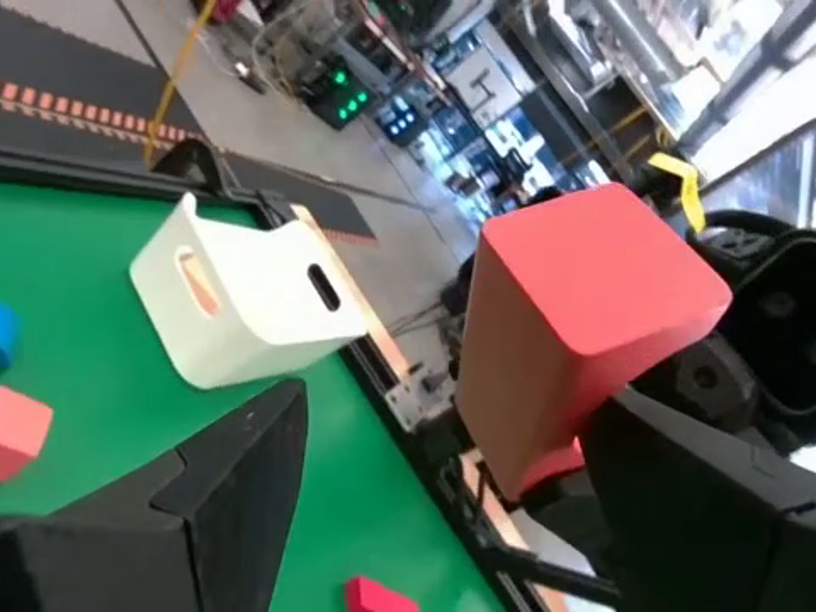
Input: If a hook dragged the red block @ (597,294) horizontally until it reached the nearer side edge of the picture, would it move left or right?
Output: Right
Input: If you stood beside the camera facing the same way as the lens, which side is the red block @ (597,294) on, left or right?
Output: Right
